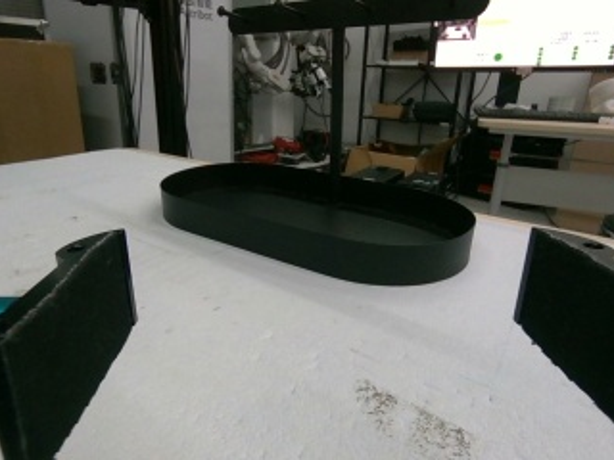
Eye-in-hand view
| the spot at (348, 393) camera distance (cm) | 18.7 |
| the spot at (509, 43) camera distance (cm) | 153.8 |
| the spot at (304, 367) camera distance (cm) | 20.3 |
